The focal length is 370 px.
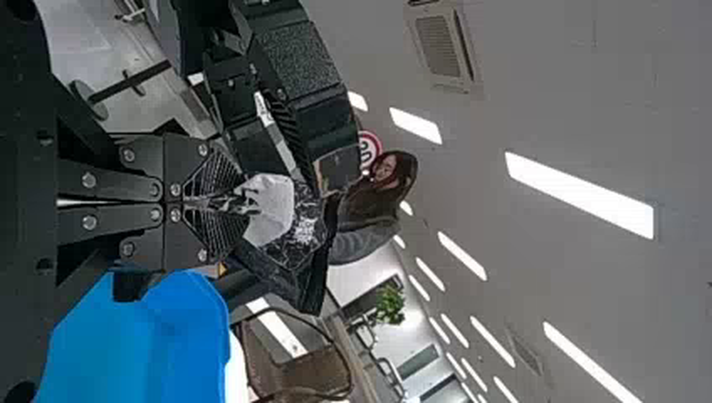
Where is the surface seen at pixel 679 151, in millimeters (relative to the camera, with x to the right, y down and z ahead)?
(1631, -247, 1852)

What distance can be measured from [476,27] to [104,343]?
2.98 metres

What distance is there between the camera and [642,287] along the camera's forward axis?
8.404 feet

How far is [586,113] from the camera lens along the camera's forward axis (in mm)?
2234

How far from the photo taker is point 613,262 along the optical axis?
2696 millimetres

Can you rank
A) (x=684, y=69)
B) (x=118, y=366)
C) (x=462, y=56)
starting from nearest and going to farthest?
(x=118, y=366), (x=684, y=69), (x=462, y=56)

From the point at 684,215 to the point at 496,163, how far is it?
1580 millimetres

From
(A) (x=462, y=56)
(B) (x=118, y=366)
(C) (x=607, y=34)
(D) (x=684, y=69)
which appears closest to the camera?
(B) (x=118, y=366)

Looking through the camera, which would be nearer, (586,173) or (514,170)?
(586,173)

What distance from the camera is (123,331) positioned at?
44.2 cm

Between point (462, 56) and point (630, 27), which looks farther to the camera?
point (462, 56)

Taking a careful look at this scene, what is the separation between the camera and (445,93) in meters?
3.58

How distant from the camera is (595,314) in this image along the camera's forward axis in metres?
3.22

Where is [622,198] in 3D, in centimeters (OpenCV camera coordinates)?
(163.6, -0.7, 226.4)

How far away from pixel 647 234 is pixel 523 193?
1162mm

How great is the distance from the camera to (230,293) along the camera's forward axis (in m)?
1.41

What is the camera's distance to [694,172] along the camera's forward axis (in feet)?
6.04

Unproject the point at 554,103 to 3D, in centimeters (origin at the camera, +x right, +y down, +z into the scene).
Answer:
(130.0, -65.0, 242.8)

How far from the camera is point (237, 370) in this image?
677mm

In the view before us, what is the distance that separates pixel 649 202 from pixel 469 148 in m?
1.79

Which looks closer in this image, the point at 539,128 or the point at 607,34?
the point at 607,34

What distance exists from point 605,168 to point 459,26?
151.0 cm

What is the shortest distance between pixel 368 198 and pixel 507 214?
244.3 centimetres
